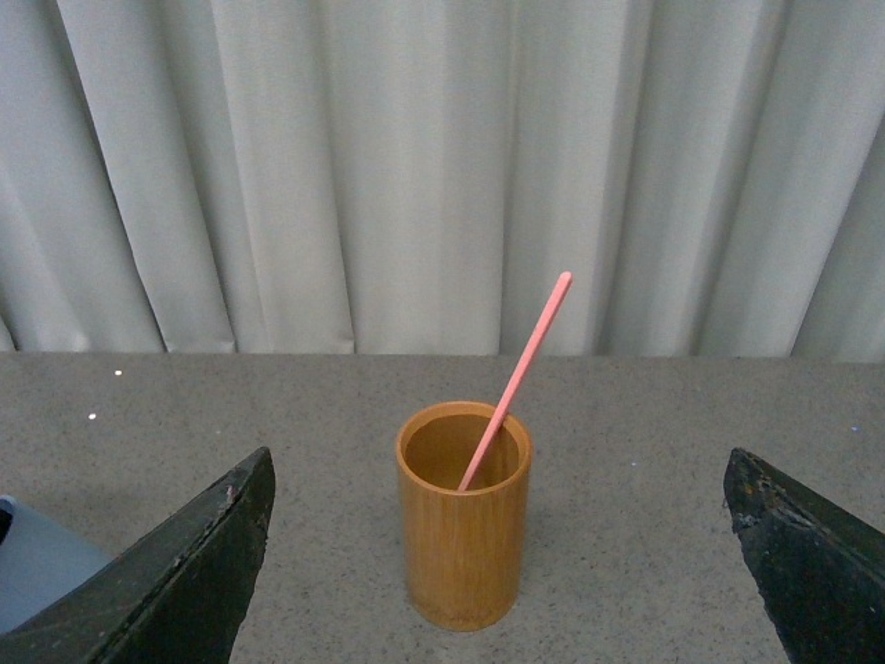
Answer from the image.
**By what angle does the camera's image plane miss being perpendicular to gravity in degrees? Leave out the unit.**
59

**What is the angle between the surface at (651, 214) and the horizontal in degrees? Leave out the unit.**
89

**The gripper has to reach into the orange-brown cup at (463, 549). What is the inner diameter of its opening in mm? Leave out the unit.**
73

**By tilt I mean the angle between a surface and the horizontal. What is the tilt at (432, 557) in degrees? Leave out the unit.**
90

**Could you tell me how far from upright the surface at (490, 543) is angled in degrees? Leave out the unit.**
1

